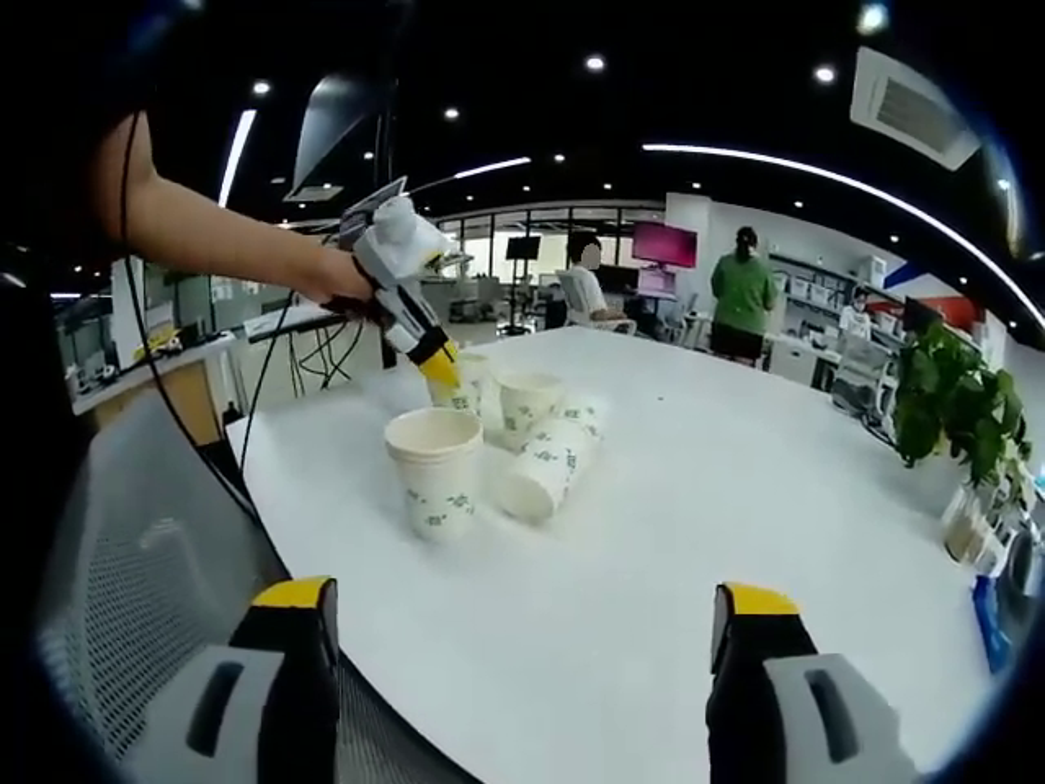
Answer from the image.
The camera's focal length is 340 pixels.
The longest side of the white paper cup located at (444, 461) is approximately 11.0 cm.
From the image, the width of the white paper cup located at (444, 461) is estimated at 6.1 cm.
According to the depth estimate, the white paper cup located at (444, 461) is 23.8 cm from the camera.
